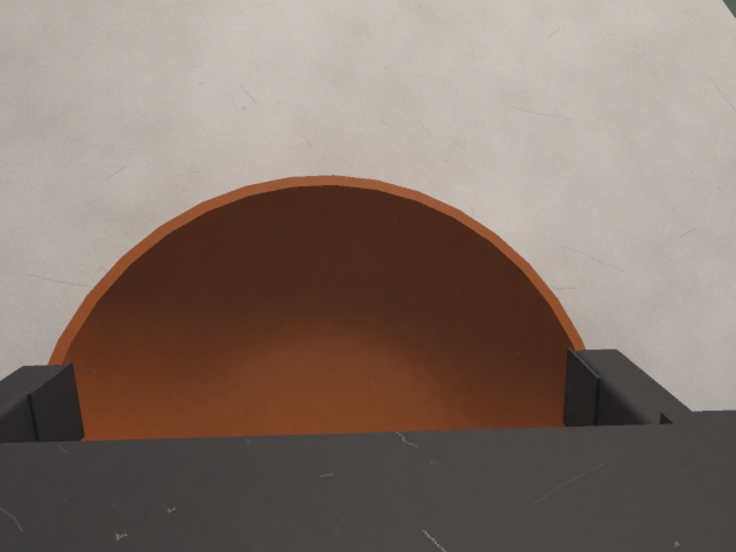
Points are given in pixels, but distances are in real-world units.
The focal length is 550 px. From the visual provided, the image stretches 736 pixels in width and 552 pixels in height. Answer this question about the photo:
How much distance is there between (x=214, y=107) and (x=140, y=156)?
3.0cm

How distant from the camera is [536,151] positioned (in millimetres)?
199

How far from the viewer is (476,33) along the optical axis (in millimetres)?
211

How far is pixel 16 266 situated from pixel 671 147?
226 mm

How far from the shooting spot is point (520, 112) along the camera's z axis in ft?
0.666

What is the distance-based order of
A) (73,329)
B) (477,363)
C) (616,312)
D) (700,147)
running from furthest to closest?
(700,147), (616,312), (477,363), (73,329)

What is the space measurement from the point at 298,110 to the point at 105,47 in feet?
0.228

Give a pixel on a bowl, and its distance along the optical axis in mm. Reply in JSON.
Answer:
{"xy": [317, 321], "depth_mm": 166}

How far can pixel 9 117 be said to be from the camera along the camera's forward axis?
7.00 inches

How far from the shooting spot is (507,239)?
187 mm

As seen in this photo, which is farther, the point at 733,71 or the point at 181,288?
the point at 733,71

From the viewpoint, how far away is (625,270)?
0.619ft

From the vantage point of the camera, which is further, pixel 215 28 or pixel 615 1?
pixel 615 1

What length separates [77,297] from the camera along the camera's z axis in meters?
0.164

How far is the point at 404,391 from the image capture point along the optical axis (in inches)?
6.42

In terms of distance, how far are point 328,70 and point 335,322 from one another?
0.306ft

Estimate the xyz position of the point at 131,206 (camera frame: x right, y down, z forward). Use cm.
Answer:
(-7.4, -2.2, 17.4)

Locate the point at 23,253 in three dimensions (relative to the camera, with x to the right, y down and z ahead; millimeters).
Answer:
(-103, -7, 165)
